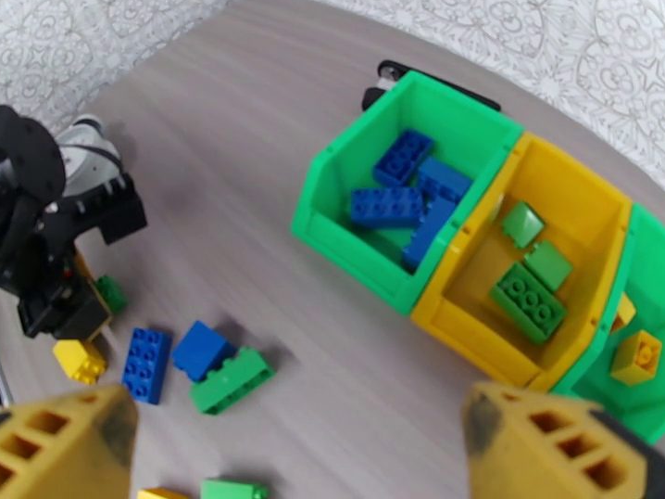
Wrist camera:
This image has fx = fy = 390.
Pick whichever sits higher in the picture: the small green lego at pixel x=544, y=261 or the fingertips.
The small green lego at pixel x=544, y=261 is higher in the picture.

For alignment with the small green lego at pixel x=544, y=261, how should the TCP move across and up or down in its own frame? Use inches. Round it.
The gripper should go 8 in right and 3 in down.

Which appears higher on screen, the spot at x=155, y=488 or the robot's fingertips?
In the picture, the robot's fingertips appear higher than the spot at x=155, y=488.

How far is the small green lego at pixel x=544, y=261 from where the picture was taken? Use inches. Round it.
11 in, roughly.

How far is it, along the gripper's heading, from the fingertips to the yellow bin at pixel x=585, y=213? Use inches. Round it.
Around 7 in forward.

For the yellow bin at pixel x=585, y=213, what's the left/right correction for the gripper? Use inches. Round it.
Probably 10 in right.

